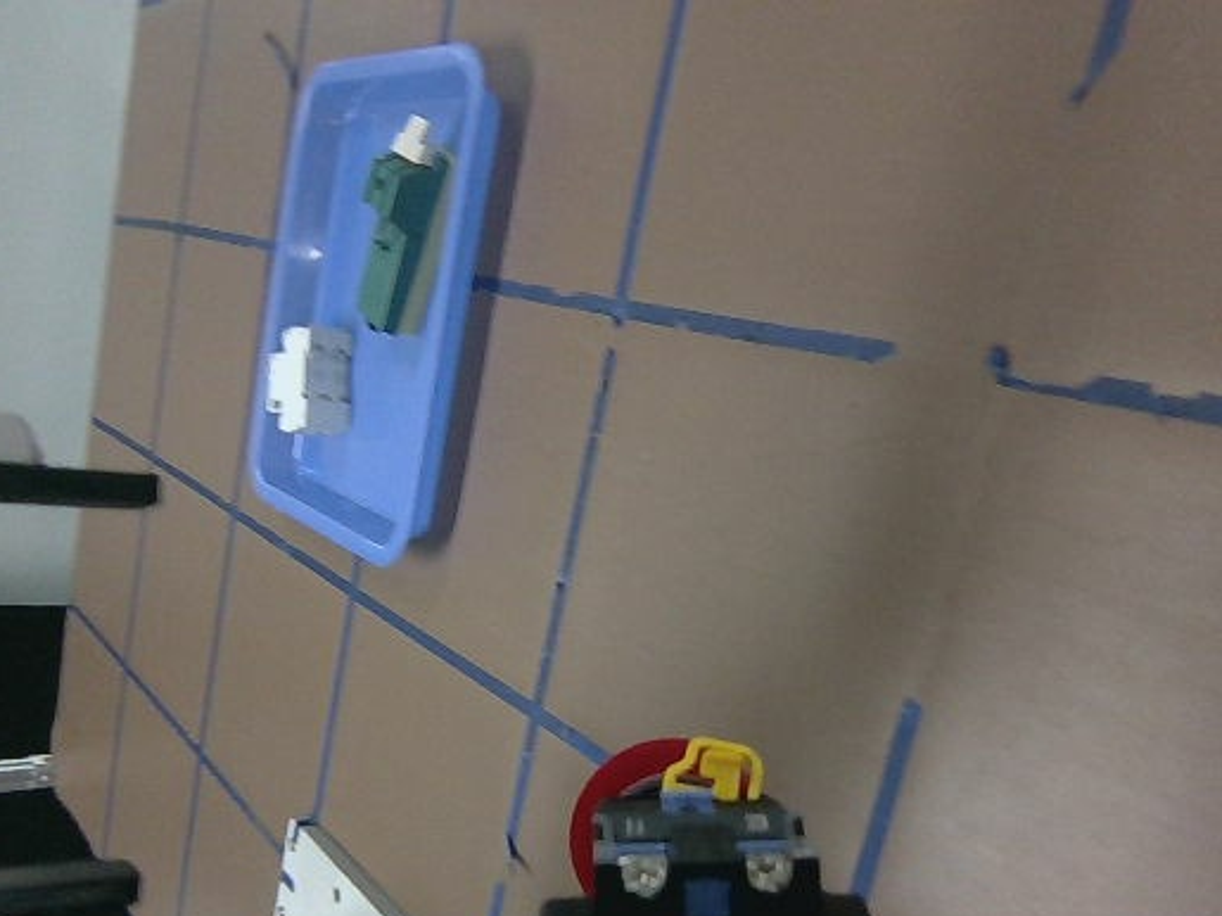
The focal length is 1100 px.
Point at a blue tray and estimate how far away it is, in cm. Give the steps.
Pixel: (361, 485)
Endpoints: (328, 536), (408, 52)
Size in pixels = sqrt((408 - 328)**2 + (536 - 52)**2) = 491 px
True size ~ 33.3 cm
Distance from the camera = focal length * true size / size in pixels = 1100 * 33.3 / 491 = 74.6 cm
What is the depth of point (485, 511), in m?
0.693
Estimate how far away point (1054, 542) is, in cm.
41.3
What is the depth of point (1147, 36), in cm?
38.9
